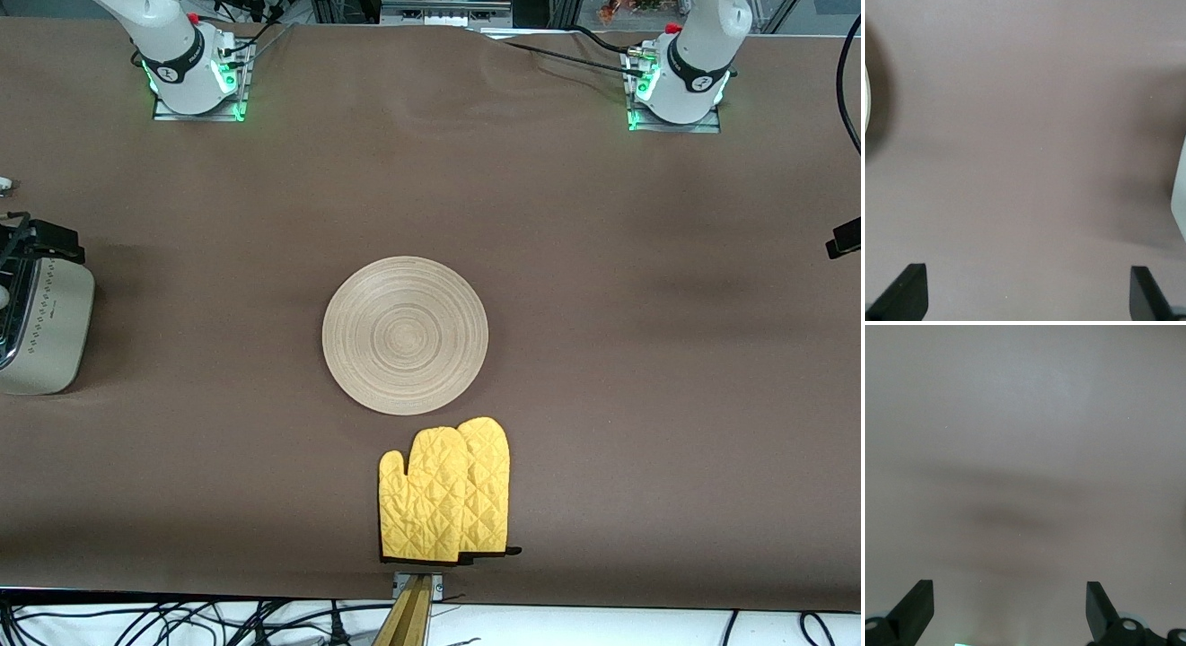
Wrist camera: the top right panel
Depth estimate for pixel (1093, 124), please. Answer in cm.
~49.3 centimetres
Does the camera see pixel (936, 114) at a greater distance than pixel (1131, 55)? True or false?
true
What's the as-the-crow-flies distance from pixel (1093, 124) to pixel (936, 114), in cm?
~23.5 centimetres
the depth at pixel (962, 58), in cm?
~49.4 centimetres
